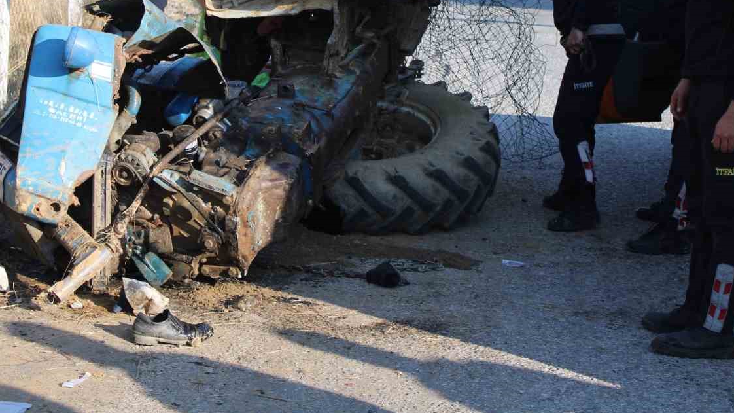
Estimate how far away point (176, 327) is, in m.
4.281
